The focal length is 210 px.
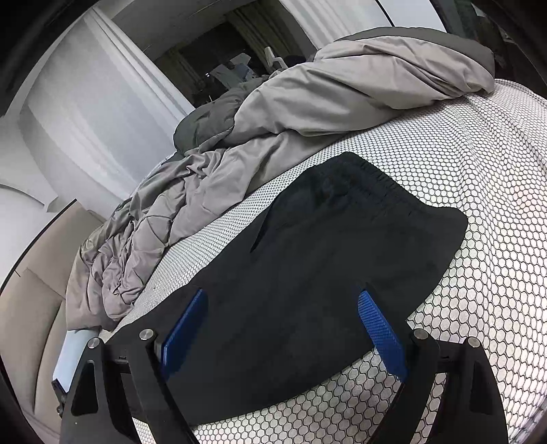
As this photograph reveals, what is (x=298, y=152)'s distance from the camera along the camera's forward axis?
452 millimetres

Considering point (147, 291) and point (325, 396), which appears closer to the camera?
point (325, 396)

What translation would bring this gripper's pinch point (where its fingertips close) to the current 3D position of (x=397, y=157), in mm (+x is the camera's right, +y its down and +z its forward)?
(172, -150, 141)

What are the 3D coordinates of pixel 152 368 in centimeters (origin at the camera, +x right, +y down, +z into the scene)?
(-4.4, 4.6, 5.0)

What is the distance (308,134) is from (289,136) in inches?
2.04

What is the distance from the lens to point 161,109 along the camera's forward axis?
4.597 ft

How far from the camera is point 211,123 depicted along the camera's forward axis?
1.784 feet

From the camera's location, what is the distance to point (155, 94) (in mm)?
1294

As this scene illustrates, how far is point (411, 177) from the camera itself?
229 mm

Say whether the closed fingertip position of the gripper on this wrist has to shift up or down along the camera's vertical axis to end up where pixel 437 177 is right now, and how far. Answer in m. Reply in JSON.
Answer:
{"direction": "up", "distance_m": 0.105}

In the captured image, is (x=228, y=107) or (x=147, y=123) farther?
(x=147, y=123)

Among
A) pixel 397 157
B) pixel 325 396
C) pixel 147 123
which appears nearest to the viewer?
pixel 325 396

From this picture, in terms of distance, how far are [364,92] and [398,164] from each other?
0.544 feet

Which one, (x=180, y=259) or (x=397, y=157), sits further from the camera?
(x=180, y=259)

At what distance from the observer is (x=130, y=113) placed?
1.306 meters

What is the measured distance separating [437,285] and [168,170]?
2.529 feet

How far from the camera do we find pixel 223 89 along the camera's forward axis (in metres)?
2.823

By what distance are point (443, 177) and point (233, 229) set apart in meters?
0.387

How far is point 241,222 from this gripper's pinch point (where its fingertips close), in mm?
319

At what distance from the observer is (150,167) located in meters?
1.701

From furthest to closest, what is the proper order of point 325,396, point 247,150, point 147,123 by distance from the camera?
point 147,123 → point 247,150 → point 325,396

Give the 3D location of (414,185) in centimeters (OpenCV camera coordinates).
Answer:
(16.3, -5.7, 21.8)

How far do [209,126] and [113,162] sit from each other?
5.840 ft

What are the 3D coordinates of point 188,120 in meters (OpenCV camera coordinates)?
(-0.347, -0.411, 0.642)

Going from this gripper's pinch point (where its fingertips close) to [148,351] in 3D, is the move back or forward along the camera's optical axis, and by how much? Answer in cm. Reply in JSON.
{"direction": "back", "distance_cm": 7.1}

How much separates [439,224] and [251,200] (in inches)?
15.40

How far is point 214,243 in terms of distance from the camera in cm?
43.9
